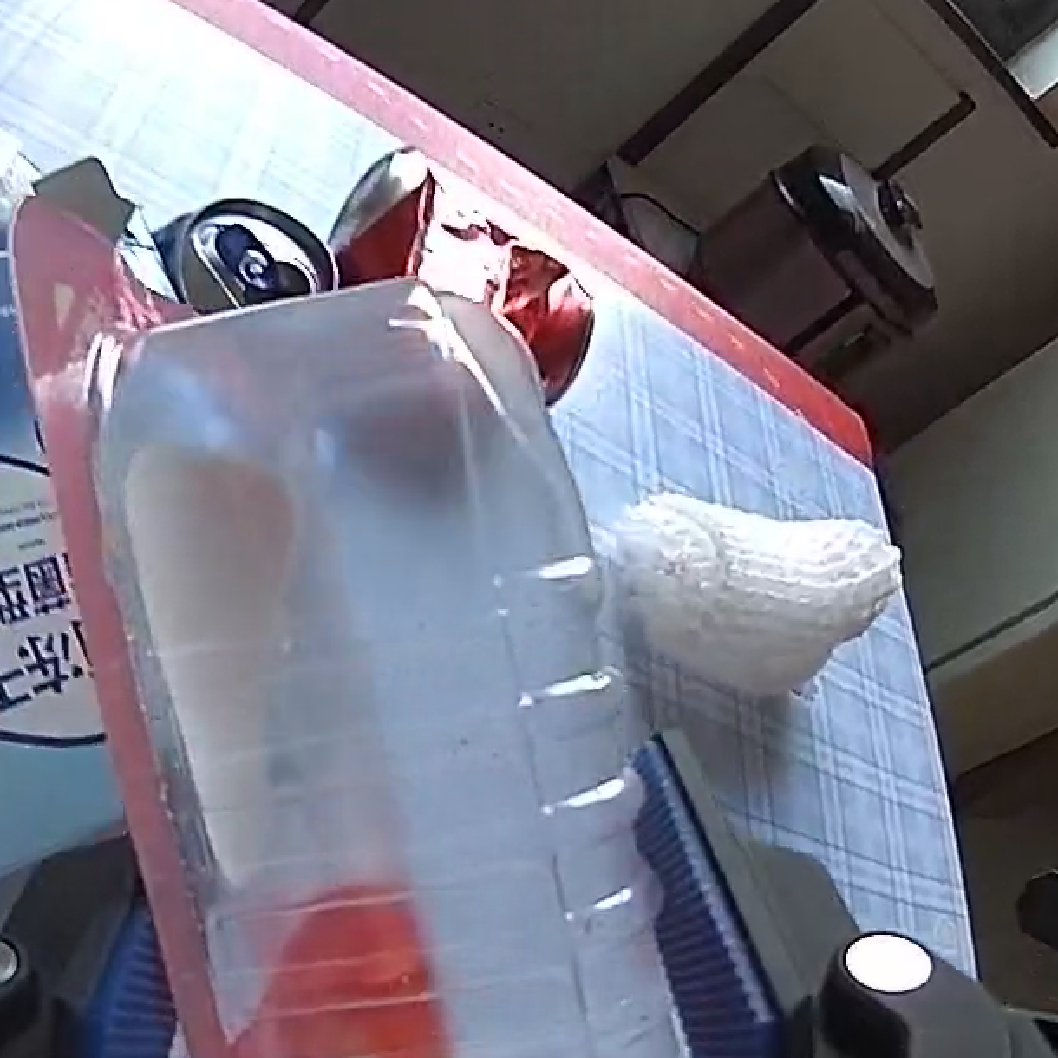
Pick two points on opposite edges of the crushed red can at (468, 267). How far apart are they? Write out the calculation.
Actual size ≈ 9.8 cm
Endpoints: (345, 199), (590, 334)
Size in the image = √((590 - 345)² + (334 - 199)²) = 280 px
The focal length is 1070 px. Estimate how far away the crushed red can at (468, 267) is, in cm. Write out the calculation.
Depth = focal length × actual size / size in the image = 1070 × 9.8 / 280 = 37.5 cm
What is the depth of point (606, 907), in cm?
9.8
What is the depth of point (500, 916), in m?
0.095
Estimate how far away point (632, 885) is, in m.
0.100
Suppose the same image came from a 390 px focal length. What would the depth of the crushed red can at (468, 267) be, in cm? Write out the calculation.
Depth = focal length × actual size / size in the image = 390 × 9.8 / 280 = 13.7 cm
